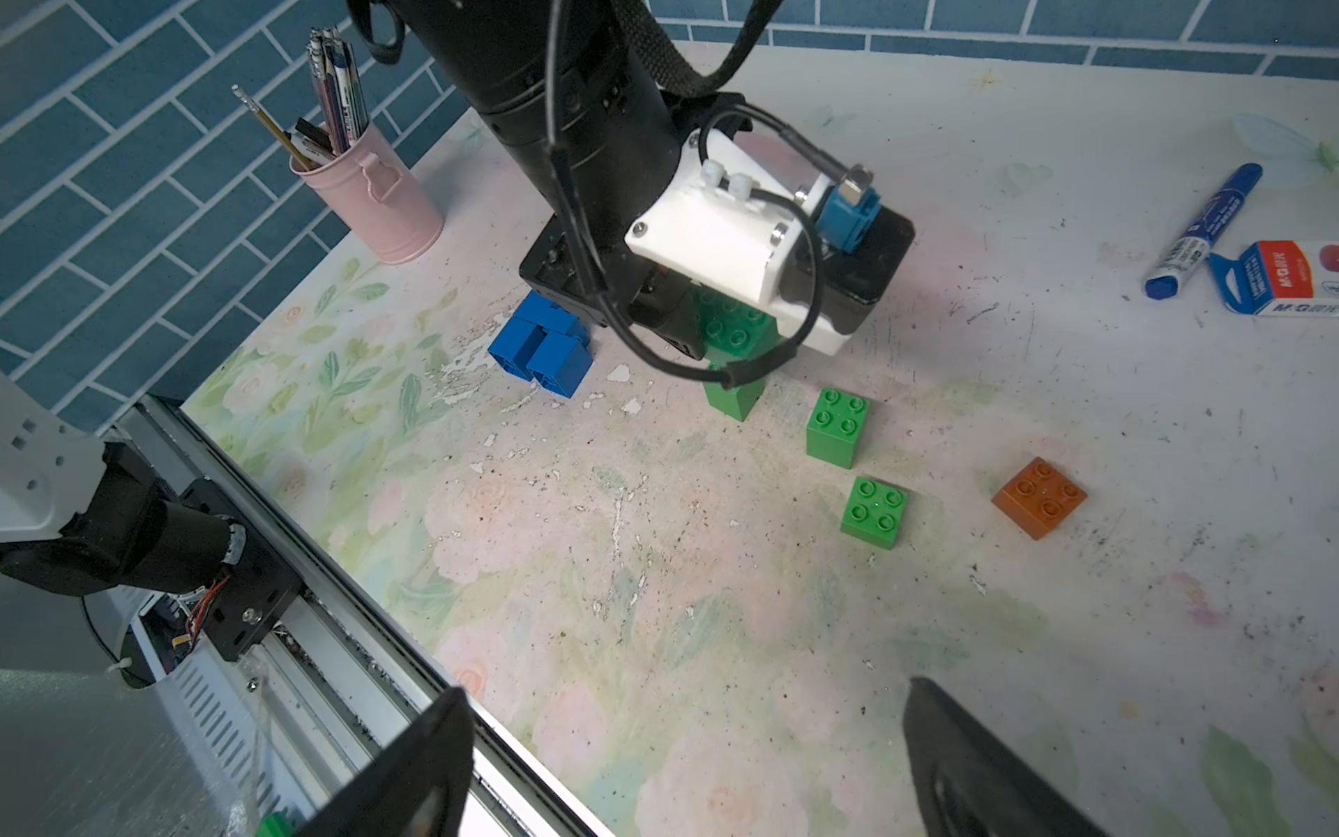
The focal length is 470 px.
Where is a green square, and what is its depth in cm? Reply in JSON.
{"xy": [872, 521], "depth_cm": 28.9}
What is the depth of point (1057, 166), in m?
0.39
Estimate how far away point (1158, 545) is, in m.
0.26
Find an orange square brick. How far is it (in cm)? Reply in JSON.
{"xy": [1039, 498], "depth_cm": 27.1}
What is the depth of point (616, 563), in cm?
33.5
